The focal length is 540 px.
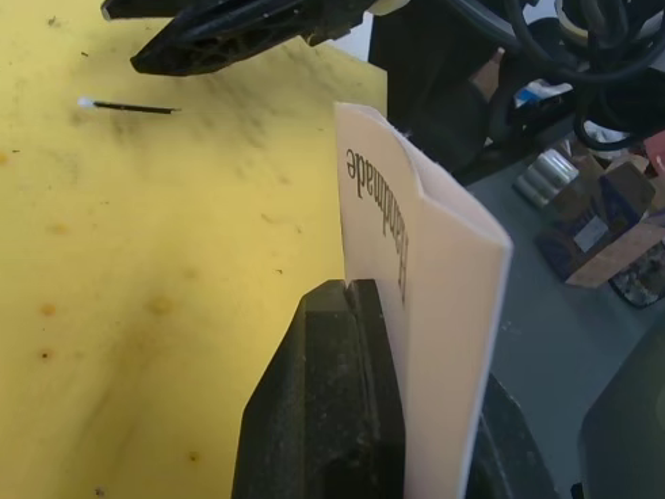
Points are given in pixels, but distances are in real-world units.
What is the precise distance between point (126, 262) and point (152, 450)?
0.067 meters

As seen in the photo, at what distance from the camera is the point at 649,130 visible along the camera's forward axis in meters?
0.320

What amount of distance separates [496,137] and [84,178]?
3.757 ft

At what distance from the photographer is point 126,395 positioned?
6.06 inches

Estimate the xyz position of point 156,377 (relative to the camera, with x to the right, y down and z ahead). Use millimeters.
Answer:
(-55, 40, 162)

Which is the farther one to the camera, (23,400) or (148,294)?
(148,294)

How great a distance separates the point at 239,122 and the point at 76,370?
0.507ft

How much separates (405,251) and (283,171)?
0.199 meters

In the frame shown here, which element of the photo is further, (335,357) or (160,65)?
(160,65)

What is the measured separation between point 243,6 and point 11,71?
0.101m

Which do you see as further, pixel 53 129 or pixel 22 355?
pixel 53 129

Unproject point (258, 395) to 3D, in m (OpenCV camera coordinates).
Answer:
(-0.010, 0.019, 0.068)

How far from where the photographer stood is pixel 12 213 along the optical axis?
17.4 cm

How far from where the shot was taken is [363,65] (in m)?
0.385

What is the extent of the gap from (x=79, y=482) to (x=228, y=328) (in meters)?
0.068

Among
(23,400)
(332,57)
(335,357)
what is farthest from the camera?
(332,57)

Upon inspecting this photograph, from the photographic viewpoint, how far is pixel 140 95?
0.795 feet

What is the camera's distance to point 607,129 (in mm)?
343

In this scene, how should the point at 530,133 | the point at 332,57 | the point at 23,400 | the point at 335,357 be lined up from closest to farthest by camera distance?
the point at 335,357
the point at 23,400
the point at 332,57
the point at 530,133

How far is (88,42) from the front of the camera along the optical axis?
24.8 centimetres

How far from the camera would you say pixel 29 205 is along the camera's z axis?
17.8cm

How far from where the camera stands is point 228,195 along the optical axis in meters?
0.230

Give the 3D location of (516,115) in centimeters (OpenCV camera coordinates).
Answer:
(42.0, -30.5, 123.4)
